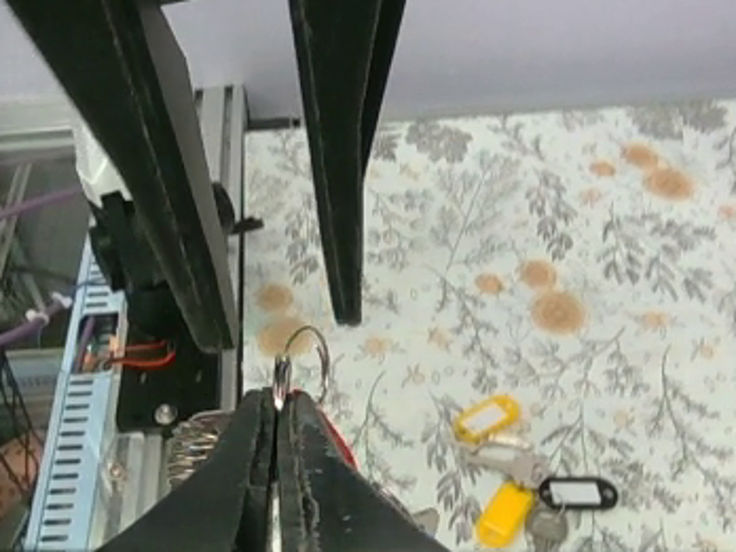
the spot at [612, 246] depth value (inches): 26.4
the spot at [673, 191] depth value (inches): 28.2
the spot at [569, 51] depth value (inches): 32.8
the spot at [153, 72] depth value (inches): 5.4
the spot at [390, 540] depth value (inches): 3.2
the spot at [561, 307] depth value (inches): 24.7
